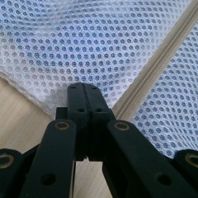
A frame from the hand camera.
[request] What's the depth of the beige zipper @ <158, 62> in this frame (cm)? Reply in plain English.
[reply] The beige zipper @ <158, 62> sits 13 centimeters from the camera.
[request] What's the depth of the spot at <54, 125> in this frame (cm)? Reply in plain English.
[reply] The spot at <54, 125> sits 7 centimeters from the camera.
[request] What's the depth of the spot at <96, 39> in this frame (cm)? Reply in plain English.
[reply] The spot at <96, 39> sits 12 centimeters from the camera.
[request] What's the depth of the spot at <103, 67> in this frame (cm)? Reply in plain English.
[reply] The spot at <103, 67> sits 11 centimeters from the camera.
